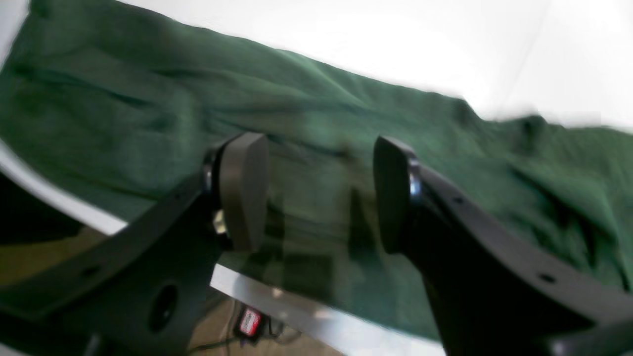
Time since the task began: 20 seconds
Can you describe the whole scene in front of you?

A dark green, crumpled piece of fabric is spread across a white surface, with the two black fingers of my gripper open above it. Past the edge of the surface, in the lower left, there is a brownish area with some dark cables and a small red object.

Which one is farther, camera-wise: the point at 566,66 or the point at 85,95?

My answer is the point at 85,95.

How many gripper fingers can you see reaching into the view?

I can see two gripper fingers.

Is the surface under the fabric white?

Yes, the surface is white.

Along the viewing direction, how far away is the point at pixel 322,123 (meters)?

It's 0.207 m away.

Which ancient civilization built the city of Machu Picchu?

The Inca civilization built Machu Picchu.

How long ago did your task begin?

20 seconds ago

